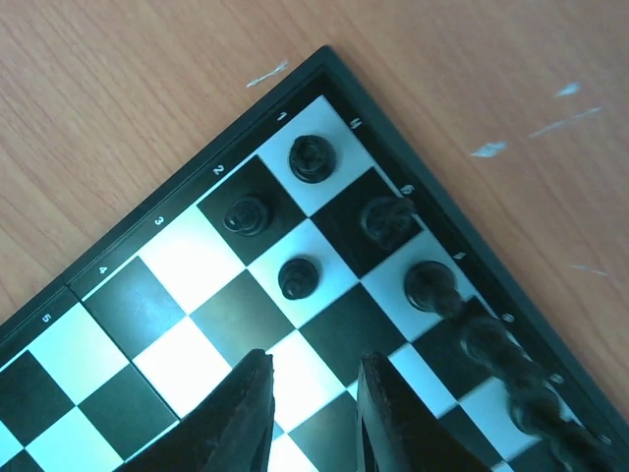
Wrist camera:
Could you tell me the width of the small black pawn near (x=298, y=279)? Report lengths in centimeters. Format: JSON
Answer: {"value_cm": 1.5}
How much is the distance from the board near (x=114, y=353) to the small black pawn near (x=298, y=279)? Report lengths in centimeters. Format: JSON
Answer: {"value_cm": 8.4}
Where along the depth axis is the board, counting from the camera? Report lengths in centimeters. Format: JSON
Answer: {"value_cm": 15.7}
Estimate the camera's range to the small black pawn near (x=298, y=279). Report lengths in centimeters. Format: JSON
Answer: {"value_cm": 14.2}
